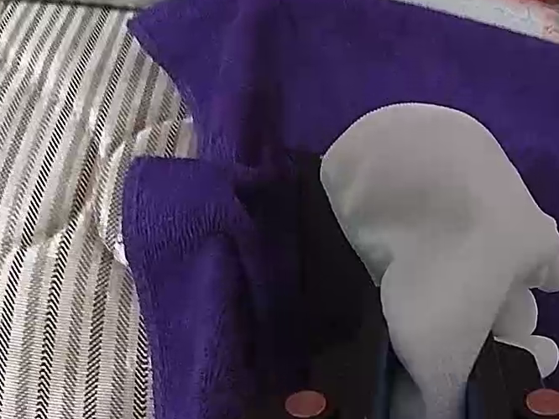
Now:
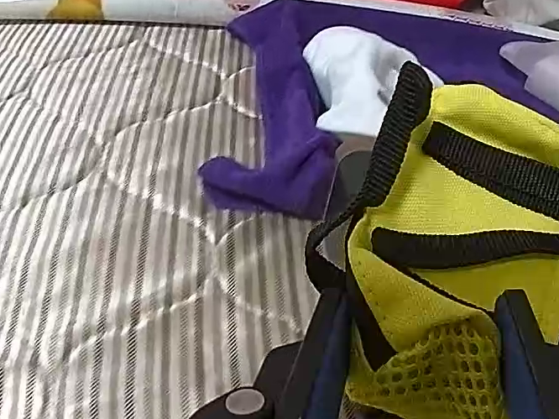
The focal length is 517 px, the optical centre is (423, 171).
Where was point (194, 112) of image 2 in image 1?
[28, 260]
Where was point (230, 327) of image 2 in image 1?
out of view
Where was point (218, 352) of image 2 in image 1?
out of view
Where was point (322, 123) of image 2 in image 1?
out of view
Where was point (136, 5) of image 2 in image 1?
out of view
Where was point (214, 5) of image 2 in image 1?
out of view
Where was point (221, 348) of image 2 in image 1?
out of view
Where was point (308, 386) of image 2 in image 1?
on the gripper
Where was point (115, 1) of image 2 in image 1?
out of view
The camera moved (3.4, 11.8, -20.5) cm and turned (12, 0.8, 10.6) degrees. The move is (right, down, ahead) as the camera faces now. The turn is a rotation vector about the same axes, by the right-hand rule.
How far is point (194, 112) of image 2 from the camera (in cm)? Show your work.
Same point in image 1: (28, 260)
Lens distortion: too large to triangulate
Estimated depth ≈ 32.1 cm
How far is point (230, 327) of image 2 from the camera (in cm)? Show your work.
Same point in image 1: out of view, so can't triangulate
Estimated depth ≈ 22.0 cm
